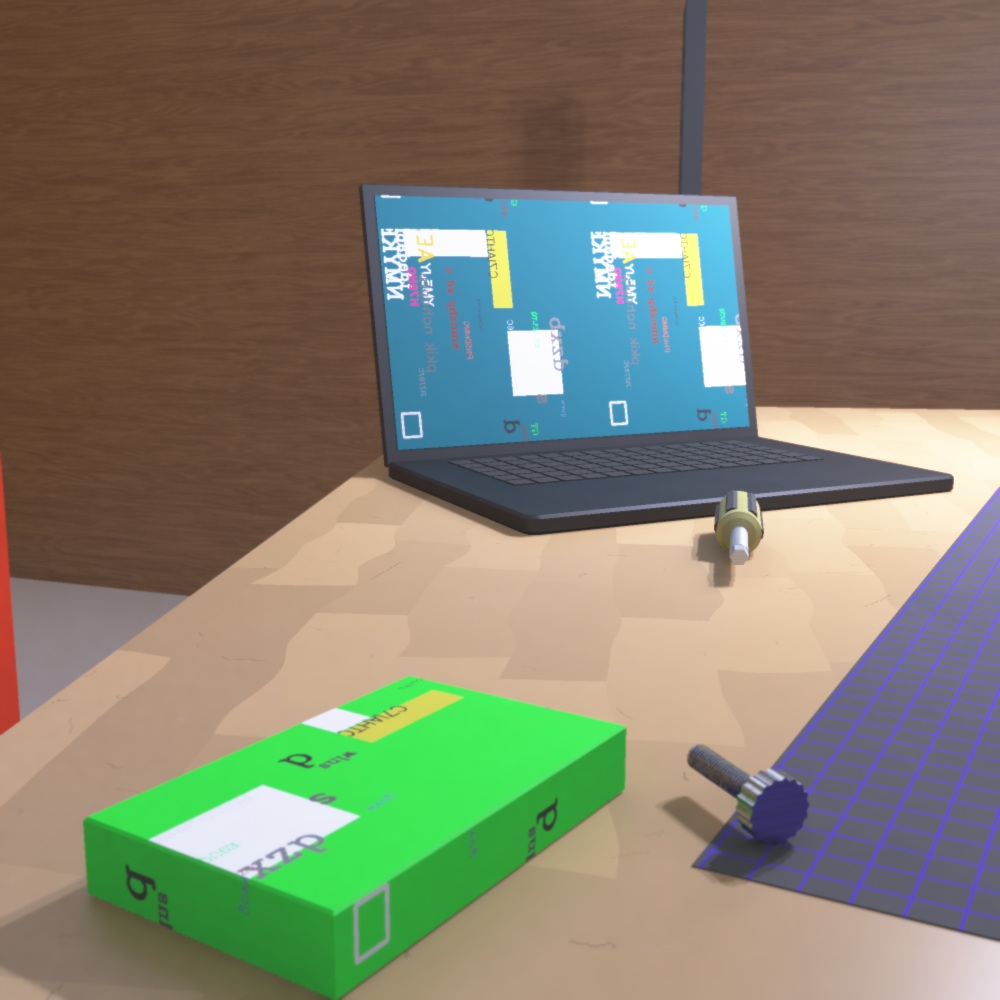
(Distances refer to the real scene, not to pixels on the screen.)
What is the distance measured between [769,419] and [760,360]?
1.714m

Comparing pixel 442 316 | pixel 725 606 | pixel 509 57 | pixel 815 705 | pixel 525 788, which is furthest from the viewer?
pixel 509 57

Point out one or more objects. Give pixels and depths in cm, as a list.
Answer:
- bolt (758, 796): 32.6 cm
- laptop (580, 361): 98.8 cm

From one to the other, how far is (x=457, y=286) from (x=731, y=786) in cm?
65.5

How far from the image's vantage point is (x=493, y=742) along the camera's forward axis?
0.349 metres

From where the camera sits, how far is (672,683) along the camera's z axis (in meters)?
0.463

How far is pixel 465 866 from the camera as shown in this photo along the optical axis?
29.7cm

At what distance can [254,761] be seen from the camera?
0.336 metres

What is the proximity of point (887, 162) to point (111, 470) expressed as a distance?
231.0 cm

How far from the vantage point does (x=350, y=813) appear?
304 millimetres

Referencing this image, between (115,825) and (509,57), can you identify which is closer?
(115,825)

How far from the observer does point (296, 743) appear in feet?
1.143

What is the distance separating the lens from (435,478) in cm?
84.4

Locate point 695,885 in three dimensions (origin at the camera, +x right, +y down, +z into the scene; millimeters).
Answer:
(50, 98, 311)

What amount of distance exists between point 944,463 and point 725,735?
654mm

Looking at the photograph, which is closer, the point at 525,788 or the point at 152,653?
the point at 525,788

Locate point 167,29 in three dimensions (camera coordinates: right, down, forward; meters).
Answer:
(-0.902, -1.277, 3.319)

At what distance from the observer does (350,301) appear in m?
3.276
